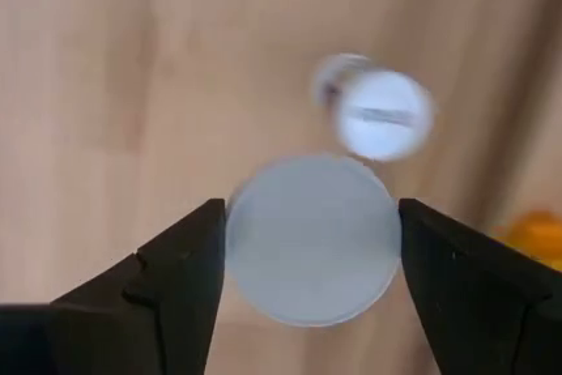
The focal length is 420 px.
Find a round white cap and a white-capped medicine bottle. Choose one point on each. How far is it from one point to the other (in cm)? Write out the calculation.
Round white cap: pixel (242, 230), depth ≈ 10.4 cm
White-capped medicine bottle: pixel (384, 116), depth ≈ 15.7 cm
Gap across the image ≈ 5.8 cm
Depth gap = 15.7 - 10.4 = 5.3 cm
Total distance = √(gap across the image² + depth gap²) = √(5.8² + 5.3²) = 7.9 cm
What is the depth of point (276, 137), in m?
0.23
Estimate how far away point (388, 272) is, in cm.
10.6
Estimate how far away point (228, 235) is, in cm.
10.4
